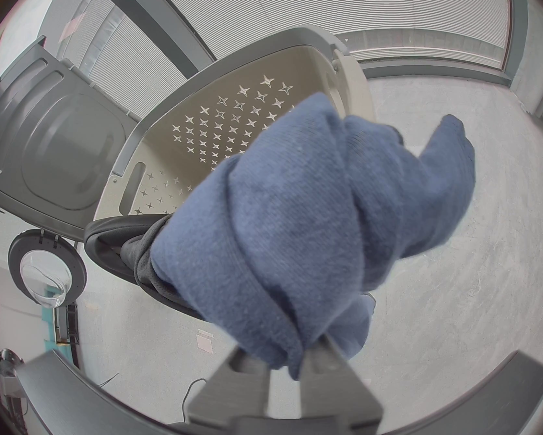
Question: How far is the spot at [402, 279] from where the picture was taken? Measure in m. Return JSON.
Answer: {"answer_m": 0.28}

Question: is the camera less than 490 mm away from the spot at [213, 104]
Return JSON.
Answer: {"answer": true}

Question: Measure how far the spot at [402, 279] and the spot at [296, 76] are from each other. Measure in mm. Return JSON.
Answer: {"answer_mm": 403}

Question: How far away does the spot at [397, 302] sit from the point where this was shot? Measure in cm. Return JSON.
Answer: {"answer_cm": 27}

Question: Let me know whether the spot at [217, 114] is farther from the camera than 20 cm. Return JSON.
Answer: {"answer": true}

